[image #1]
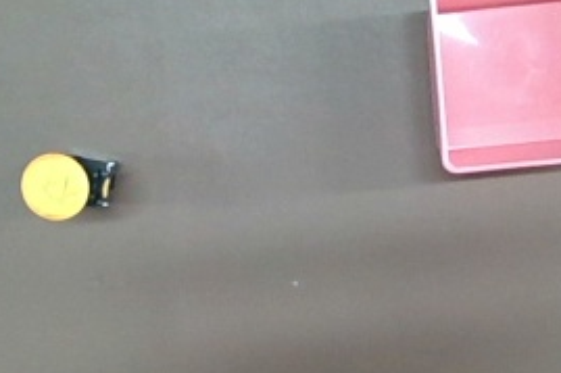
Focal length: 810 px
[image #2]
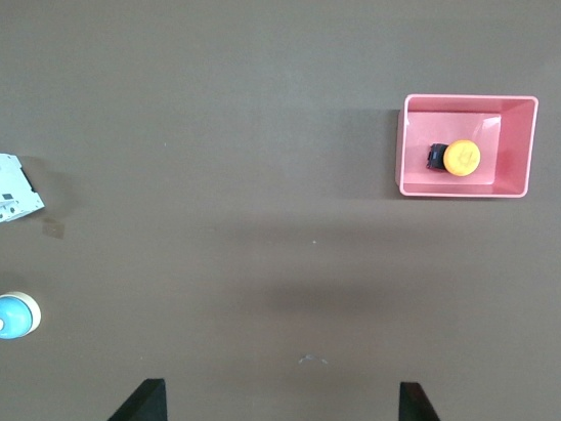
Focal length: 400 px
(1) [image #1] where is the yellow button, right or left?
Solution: Left.
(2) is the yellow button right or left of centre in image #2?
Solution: Right.
